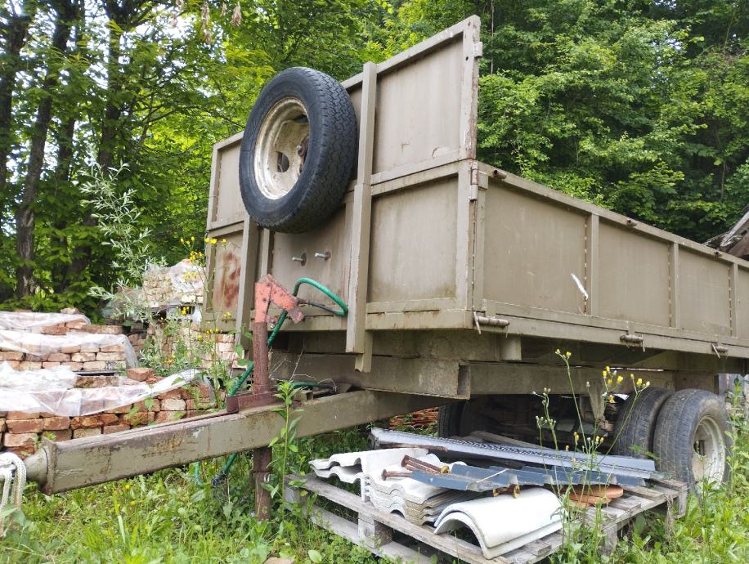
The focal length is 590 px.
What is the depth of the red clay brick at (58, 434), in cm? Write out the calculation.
Endpoints: (42, 436), (71, 434)
Real size ~ 22.2 cm
Size in the image = sqrt((71 - 42)**2 + (436 - 434)**2) = 29 px
Depth = focal length * real size / size in the image = 590 * 22.2 / 29 = 451.7 cm
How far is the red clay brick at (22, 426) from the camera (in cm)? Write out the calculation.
Endpoints: (7, 427), (43, 425)
Real size ~ 26.6 cm
Size in the image = sqrt((43 - 7)**2 + (427 - 425)**2) = 36 px
Depth = focal length * real size / size in the image = 590 * 26.6 / 36 = 435.9 cm
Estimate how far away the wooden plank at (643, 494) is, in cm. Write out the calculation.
Endpoints: (624, 487), (665, 499)
Real size ~ 26.0 cm
Size in the image = sqrt((665 - 624)**2 + (499 - 487)**2) = 43 px
Depth = focal length * real size / size in the image = 590 * 26.0 / 43 = 356.7 cm
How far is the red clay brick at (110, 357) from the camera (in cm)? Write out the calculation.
Endpoints: (96, 356), (124, 356)
Real size ~ 33.7 cm
Size in the image = 124 - 96 = 28 px
Depth = focal length * real size / size in the image = 590 * 33.7 / 28 = 710.1 cm
